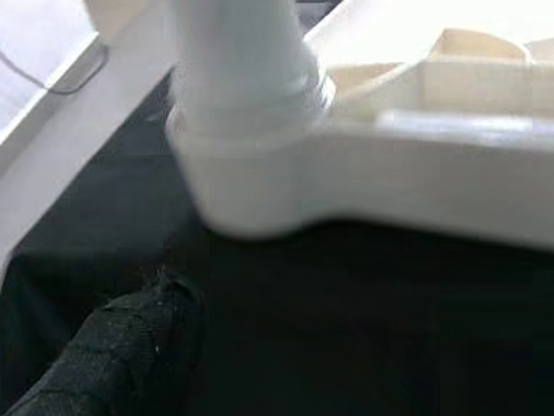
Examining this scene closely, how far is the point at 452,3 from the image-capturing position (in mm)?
322

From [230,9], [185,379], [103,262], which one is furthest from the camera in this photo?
[103,262]

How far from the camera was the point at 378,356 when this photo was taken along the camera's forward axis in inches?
7.85

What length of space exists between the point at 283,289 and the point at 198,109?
0.068m

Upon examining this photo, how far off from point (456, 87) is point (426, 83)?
0.012 meters

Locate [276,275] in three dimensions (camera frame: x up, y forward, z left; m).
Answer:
(-0.023, 0.199, 0.000)

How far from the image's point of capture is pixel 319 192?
21.0 cm

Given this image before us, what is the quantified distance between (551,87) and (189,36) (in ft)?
0.421

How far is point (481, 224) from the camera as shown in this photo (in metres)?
0.191

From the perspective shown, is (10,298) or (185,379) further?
(10,298)

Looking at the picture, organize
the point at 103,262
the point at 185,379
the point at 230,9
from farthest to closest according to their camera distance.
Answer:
1. the point at 103,262
2. the point at 230,9
3. the point at 185,379

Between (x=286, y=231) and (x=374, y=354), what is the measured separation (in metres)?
0.054

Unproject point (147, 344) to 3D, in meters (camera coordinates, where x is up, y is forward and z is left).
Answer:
(-0.018, 0.079, 0.017)

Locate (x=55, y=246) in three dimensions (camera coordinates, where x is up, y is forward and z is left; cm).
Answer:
(-1.5, 23.2, 8.2)

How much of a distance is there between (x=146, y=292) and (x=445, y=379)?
0.136 metres

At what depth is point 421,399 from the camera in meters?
0.200

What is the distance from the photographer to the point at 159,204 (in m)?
0.236

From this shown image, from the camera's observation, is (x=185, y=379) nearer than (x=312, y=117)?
Yes

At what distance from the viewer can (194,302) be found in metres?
0.094

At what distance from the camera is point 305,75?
20.3 cm

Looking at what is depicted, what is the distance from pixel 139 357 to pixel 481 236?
0.146m

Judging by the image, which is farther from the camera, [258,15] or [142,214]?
[142,214]

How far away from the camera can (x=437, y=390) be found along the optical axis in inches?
7.72
